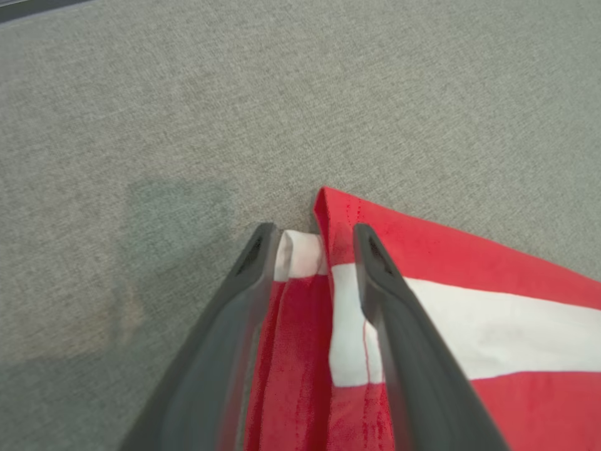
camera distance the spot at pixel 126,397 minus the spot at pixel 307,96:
-0.032 meters.
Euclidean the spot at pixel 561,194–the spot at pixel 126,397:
0.243 meters.
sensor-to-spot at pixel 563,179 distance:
0.180 meters.
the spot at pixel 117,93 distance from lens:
0.115 meters.
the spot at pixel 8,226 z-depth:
0.100 meters.
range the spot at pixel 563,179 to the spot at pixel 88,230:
0.249 meters.
